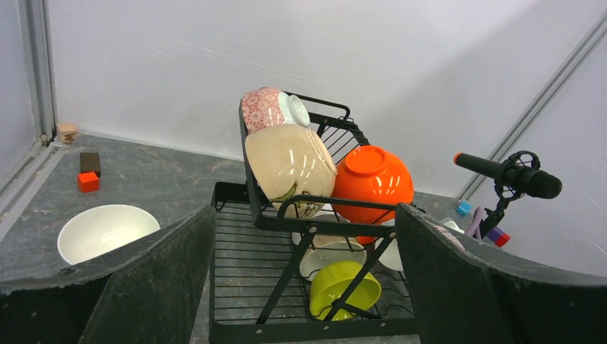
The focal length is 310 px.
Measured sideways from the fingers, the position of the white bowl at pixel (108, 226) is 293 mm left.
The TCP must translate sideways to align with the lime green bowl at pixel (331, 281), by 36 mm right.
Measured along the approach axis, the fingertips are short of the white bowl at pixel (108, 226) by 150 mm.
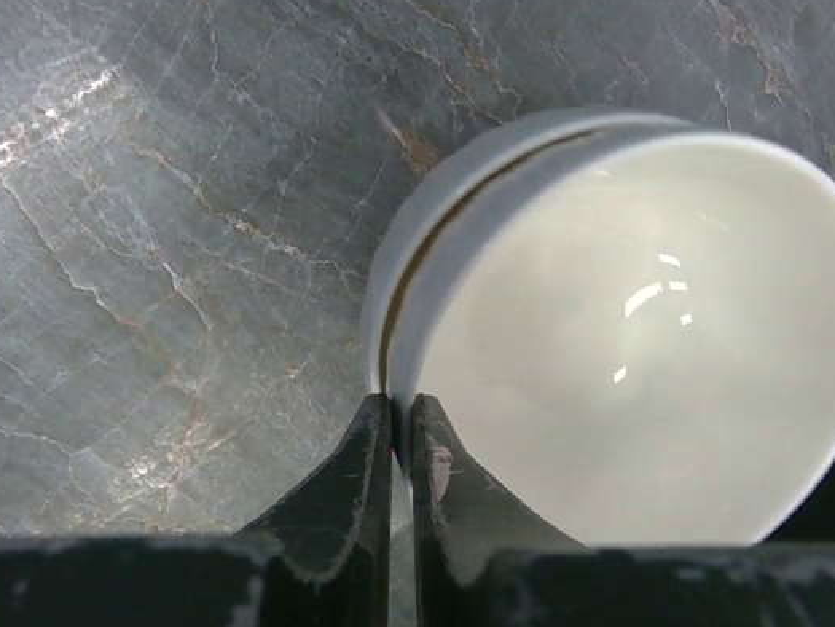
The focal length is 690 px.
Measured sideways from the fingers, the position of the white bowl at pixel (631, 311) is 59 mm right.
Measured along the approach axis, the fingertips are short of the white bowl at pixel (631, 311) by 33 mm.
